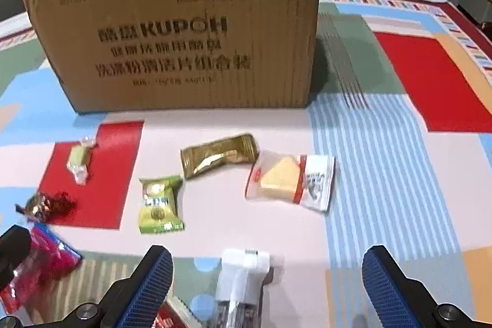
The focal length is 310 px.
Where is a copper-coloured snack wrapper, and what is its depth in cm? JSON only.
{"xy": [203, 157], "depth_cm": 22.8}
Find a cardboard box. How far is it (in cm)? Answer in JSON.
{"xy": [200, 10], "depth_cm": 18.8}
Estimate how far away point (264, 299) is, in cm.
17.3
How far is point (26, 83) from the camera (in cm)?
32.3
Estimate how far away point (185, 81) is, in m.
0.24
